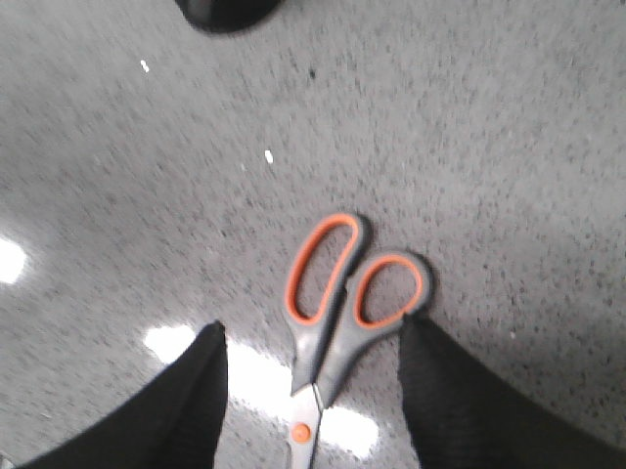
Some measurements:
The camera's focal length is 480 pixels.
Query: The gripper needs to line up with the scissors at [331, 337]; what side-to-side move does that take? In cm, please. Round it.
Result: Right by 1cm
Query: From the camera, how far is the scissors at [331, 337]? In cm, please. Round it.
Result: 26cm
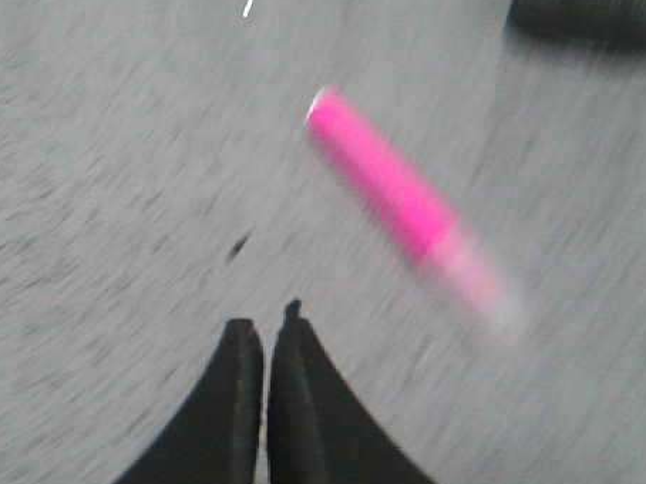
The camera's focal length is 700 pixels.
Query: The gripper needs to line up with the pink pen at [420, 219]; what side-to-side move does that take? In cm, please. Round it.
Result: Right by 5cm
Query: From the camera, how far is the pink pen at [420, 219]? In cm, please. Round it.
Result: 22cm
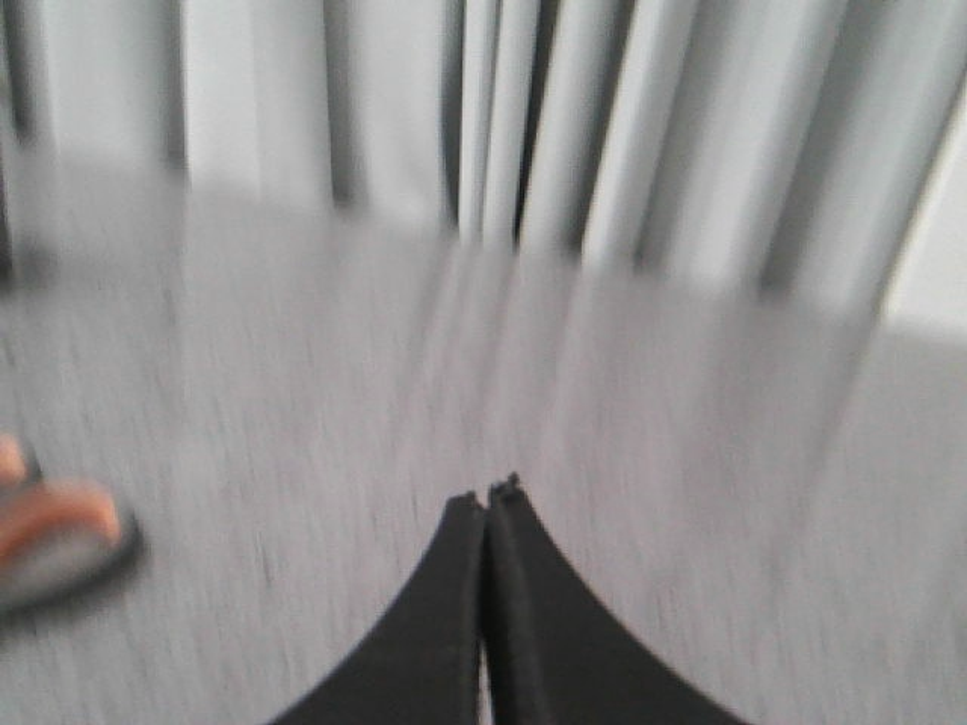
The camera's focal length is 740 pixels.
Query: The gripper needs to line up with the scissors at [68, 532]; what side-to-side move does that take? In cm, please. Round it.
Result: Left by 14cm
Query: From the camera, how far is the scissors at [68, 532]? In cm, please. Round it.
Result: 24cm
